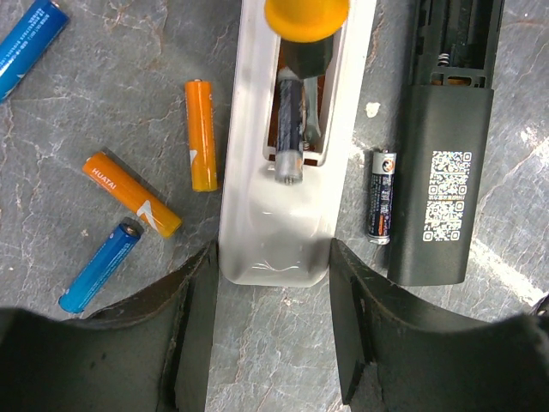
Could you tell me how long the dark battery at (378, 223) is in the real world? Report lengths in cm. Use a full sentence. -> The longest visible dimension of the dark battery at (378, 223) is 4.1 centimetres.
Tell me the distance from the viewpoint to the dark battery at (378, 223). Report lengths in cm. Use a full sentence. -> From where the picture was taken, the dark battery at (378, 223) is about 15.3 centimetres away.
